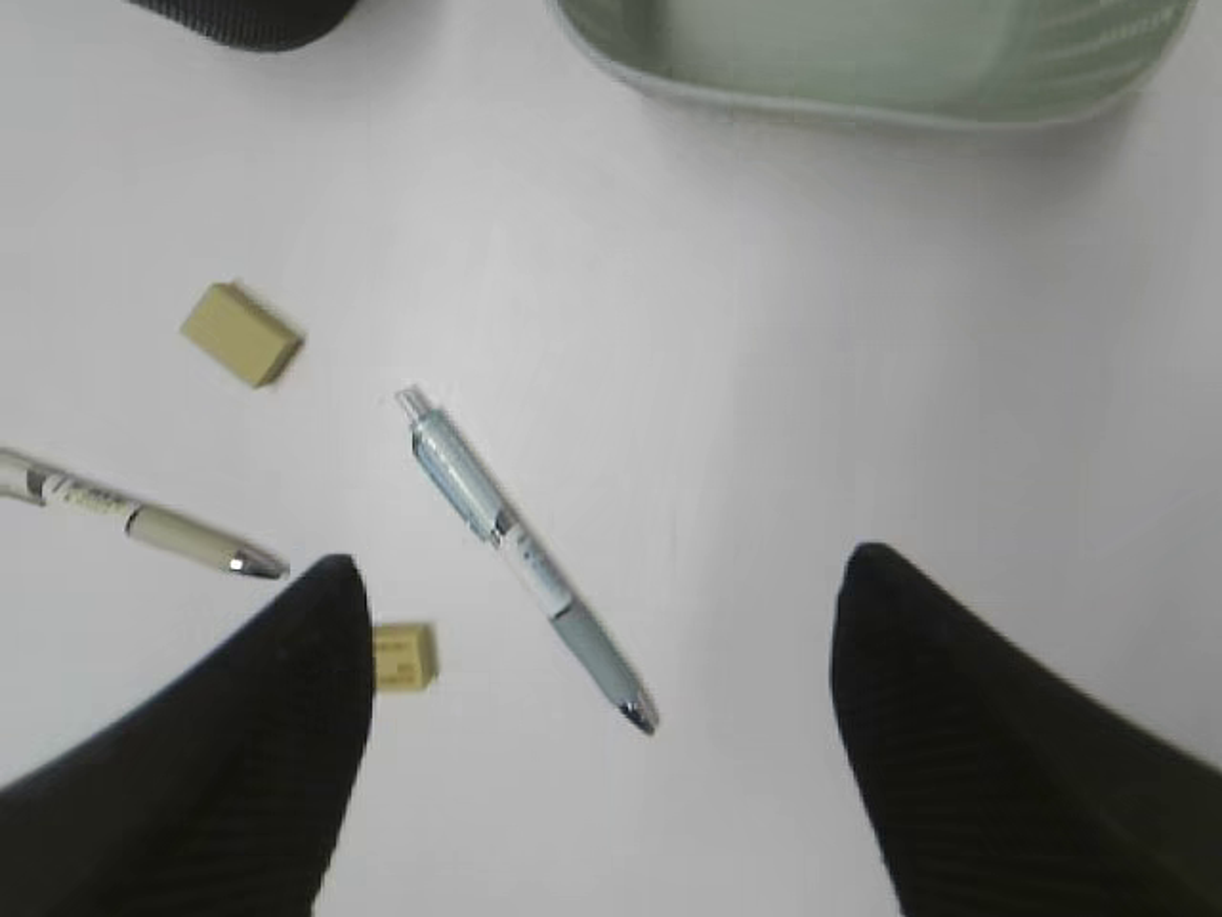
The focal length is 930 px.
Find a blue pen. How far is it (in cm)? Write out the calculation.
Pixel: (526, 554)
Edge pixels: (399, 394), (652, 732)
Size in the image = sqrt((652 - 399)^2 + (732 - 394)^2) = 422 px
Real size ≈ 14.7 cm
Distance from the camera = focal length * real size / size in the image = 930 * 14.7 / 422 = 32.4 cm
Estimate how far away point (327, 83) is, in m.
0.302
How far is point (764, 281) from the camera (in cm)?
30.1
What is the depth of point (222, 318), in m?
0.310
